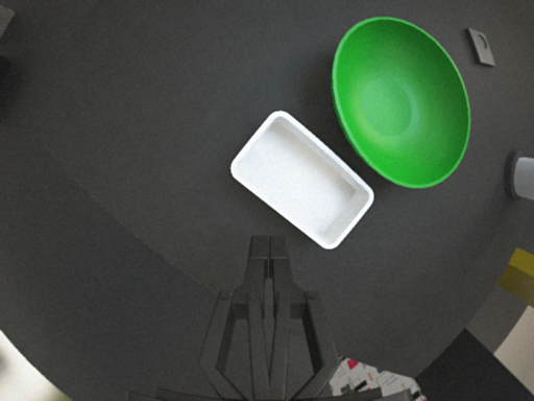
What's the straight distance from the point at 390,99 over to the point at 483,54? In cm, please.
23.7 centimeters
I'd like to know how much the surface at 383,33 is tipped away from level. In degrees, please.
63 deg
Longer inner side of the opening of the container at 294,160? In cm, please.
11.0 centimeters
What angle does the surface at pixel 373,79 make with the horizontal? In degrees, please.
4 deg
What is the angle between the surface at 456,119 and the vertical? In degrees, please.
22 deg
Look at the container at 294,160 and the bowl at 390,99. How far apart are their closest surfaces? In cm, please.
1.3 centimeters
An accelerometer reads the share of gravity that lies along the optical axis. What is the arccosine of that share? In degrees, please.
11 deg
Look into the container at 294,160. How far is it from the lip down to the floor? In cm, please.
3.4 centimeters
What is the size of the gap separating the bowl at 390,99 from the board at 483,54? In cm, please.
14.5 centimeters
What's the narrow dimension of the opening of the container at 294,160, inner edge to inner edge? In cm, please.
6.0 centimeters
